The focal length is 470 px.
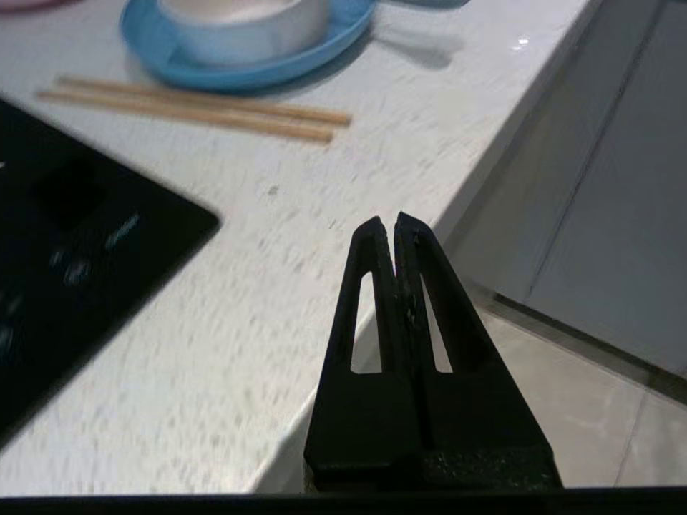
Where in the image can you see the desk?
[261,237]

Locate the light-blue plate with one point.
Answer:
(232, 71)

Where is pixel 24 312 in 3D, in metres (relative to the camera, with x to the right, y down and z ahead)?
(-0.147, 0.026, 0.213)

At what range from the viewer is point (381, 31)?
1.020 ft

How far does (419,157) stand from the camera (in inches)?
9.85

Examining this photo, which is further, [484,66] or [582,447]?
[582,447]

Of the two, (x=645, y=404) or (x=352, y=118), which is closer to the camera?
(x=352, y=118)

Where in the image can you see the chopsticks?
[189,111]

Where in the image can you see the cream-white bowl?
(245,25)

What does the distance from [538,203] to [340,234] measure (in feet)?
2.104

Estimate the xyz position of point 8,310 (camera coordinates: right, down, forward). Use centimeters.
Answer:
(-15.6, 2.5, 21.5)

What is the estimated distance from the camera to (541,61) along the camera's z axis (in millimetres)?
280

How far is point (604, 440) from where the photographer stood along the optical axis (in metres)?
0.962

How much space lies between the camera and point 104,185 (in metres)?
0.251

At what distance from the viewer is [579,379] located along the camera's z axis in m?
1.032

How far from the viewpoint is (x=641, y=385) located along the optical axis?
3.304 feet

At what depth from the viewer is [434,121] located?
26.3cm

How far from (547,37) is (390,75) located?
0.103 meters

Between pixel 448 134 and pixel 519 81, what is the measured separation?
0.061 meters

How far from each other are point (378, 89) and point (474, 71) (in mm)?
59

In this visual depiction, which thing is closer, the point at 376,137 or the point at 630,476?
the point at 376,137
